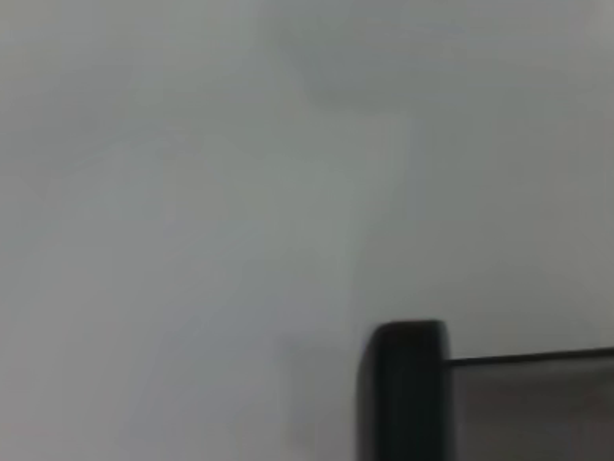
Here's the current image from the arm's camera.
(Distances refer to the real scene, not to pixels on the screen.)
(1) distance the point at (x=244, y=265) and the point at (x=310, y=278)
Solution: 2.4 cm.
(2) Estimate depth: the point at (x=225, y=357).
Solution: 31.7 cm.
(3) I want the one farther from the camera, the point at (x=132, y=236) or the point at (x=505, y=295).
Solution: The point at (x=132, y=236).
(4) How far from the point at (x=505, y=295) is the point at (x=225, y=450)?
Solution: 10.1 cm.
